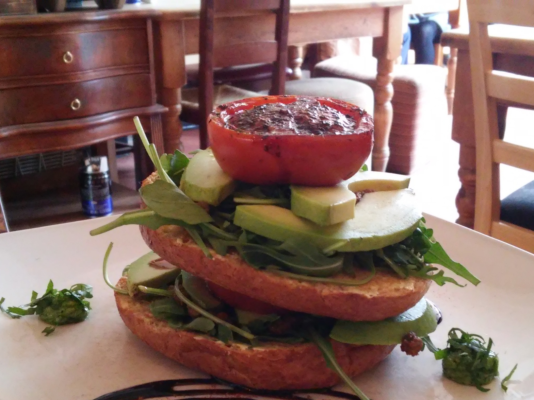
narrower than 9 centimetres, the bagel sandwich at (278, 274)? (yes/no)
No.
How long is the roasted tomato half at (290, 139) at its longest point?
Roughly 6.1 centimetres.
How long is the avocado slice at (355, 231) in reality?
Roughly 6.6 centimetres.
